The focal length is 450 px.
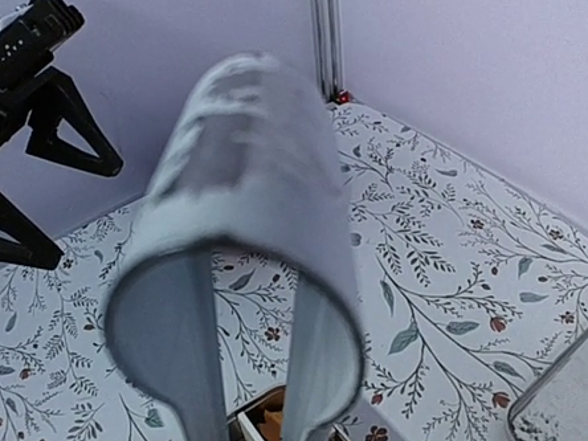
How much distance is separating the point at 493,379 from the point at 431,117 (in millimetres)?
373

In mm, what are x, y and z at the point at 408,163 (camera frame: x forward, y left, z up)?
(548, -143, 70)

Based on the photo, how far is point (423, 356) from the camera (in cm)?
35.6

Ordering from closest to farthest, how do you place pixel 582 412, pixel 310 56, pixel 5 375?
pixel 582 412
pixel 5 375
pixel 310 56

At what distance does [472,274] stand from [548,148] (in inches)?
7.22

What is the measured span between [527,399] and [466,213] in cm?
22.1

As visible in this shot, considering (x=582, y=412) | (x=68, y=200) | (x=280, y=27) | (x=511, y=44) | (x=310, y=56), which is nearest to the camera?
(x=582, y=412)

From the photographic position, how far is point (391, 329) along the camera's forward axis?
378 millimetres

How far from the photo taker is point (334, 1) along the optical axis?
0.619 meters

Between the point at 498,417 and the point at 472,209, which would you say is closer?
the point at 498,417

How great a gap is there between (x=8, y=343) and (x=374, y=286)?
0.370m

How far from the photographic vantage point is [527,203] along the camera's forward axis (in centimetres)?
47.9

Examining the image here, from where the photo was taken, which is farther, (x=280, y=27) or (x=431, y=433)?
(x=280, y=27)

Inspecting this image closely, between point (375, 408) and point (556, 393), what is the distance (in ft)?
0.506

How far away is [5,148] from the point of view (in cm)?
45.5

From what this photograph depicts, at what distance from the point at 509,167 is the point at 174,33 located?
0.448 metres

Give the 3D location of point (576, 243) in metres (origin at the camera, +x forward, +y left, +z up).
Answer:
(0.429, -0.310, -0.024)

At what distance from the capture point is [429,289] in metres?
0.407

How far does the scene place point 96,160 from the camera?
293 millimetres

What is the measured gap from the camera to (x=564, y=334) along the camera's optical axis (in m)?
0.352

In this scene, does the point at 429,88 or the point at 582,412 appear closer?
the point at 582,412

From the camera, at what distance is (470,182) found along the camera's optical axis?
0.515 meters

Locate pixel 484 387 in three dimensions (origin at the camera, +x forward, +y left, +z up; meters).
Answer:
(0.328, -0.156, -0.133)
